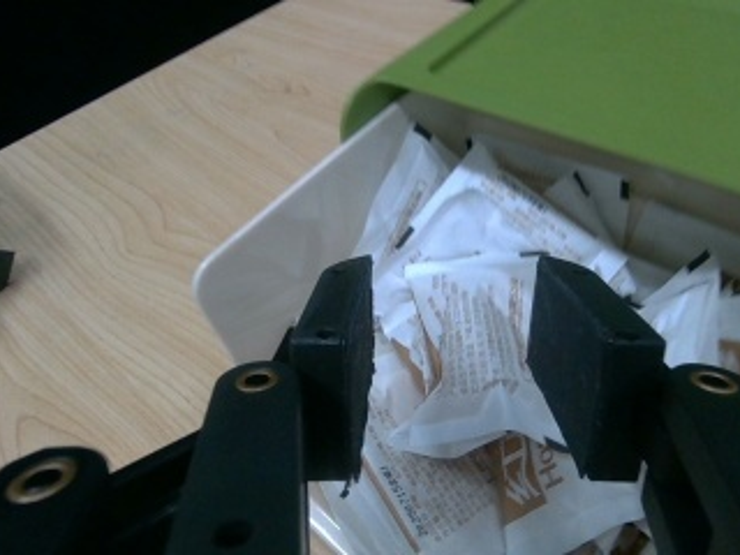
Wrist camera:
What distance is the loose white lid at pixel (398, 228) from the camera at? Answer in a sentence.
I can't answer that: there isn't a loose white lid in the photo.
